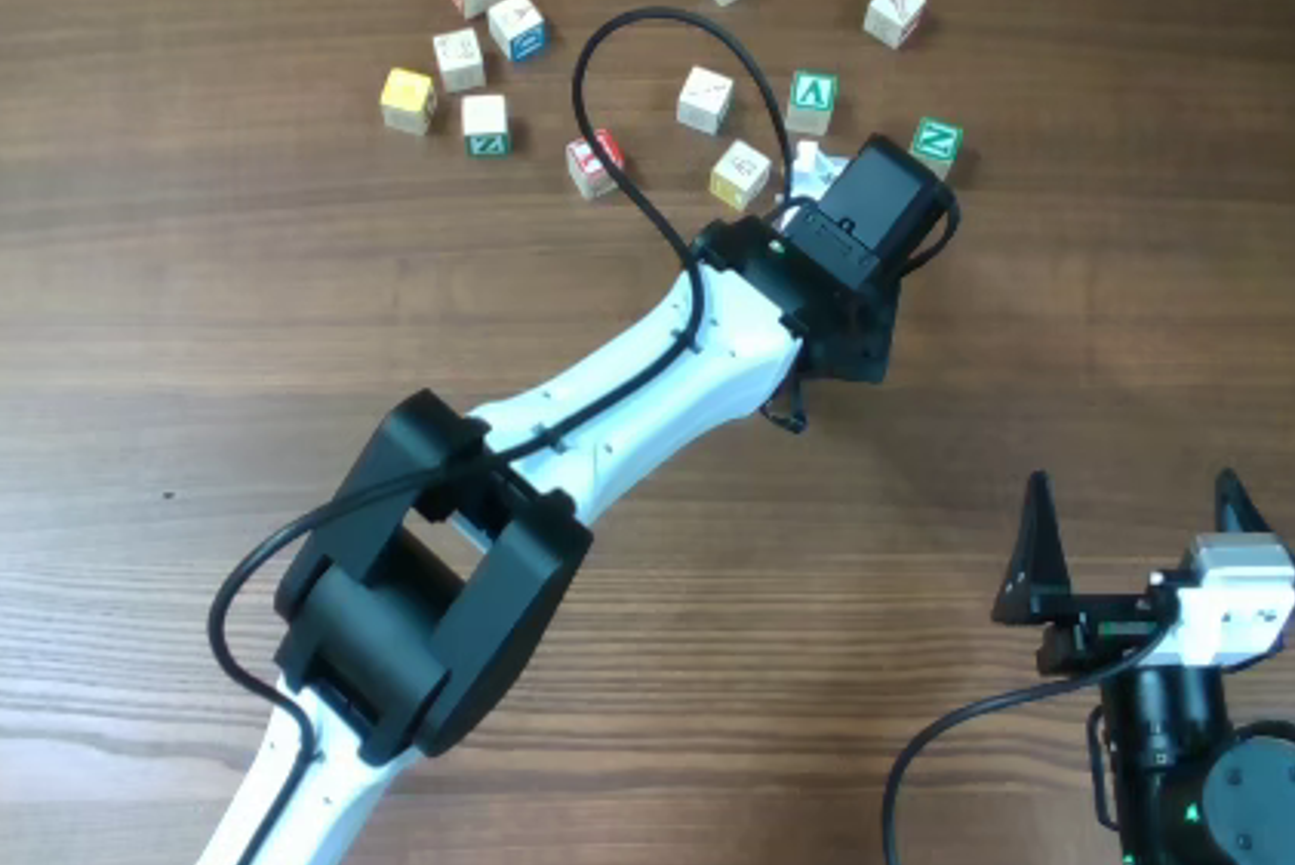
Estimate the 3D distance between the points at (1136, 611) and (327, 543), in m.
0.392
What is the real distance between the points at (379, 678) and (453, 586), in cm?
4.8
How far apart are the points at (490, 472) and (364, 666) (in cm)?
9.2
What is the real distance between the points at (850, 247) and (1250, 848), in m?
0.329
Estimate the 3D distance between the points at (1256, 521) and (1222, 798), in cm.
18.0
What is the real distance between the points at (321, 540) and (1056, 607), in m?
0.361
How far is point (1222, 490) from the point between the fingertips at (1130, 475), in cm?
4.8
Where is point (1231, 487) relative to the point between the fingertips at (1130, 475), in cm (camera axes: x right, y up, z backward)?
4.7, -0.6, 1.5
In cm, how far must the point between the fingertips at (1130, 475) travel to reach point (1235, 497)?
5.1
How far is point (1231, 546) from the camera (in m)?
0.735
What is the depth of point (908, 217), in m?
0.719
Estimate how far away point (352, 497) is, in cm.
53.9
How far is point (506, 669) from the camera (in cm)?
54.4
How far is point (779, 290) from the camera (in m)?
0.648
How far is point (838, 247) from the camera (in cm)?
71.0
